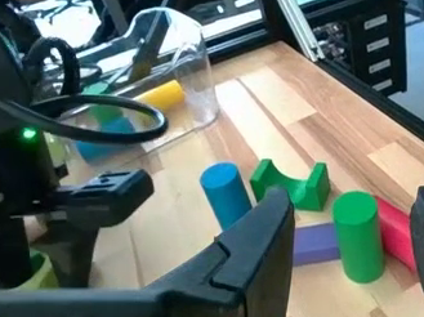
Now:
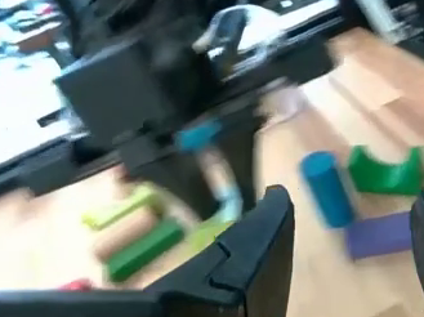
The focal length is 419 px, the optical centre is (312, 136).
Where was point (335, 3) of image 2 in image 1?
[261, 15]
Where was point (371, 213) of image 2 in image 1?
hidden
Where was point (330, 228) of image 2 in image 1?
hidden
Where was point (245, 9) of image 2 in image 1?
[165, 12]
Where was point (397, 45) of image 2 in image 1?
[317, 63]
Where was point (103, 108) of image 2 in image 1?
moved
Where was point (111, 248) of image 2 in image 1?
out of view
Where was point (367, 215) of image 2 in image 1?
hidden
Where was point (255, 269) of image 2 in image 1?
on the gripper
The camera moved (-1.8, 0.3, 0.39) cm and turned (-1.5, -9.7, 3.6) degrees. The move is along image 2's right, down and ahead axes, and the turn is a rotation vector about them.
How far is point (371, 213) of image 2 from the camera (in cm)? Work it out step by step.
In image 1: hidden, so can't triangulate
Estimated depth ≈ 34.1 cm
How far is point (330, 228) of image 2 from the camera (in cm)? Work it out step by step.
In image 1: hidden, so can't triangulate
Estimated depth ≈ 34.1 cm
